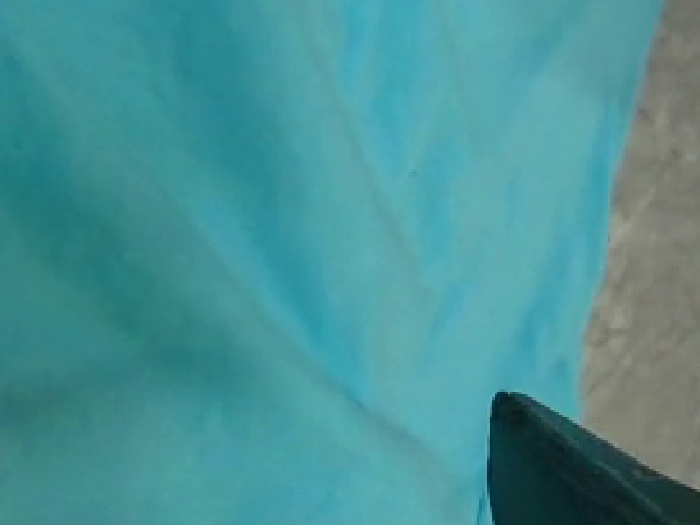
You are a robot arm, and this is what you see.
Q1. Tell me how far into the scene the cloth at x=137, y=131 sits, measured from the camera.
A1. Its depth is about 21.6 cm.

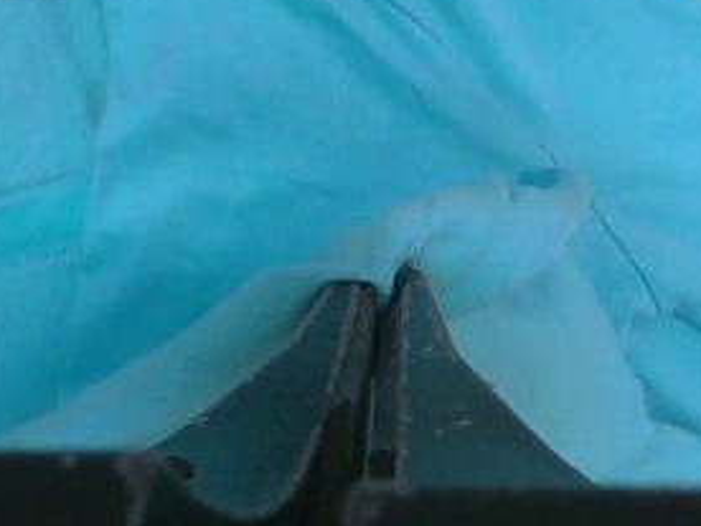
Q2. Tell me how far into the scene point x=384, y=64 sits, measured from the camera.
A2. Its depth is about 29.2 cm.

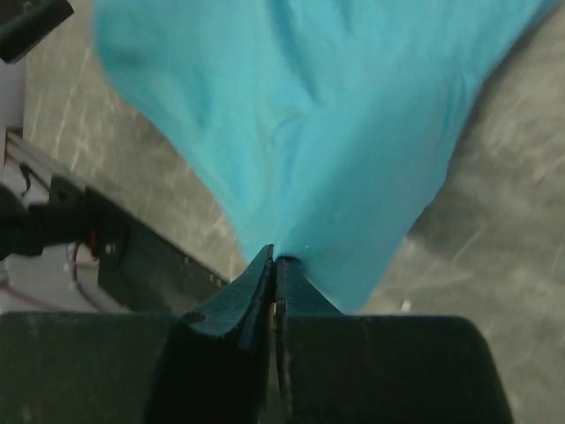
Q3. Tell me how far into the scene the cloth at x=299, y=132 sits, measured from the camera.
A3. Its depth is about 27.4 cm.

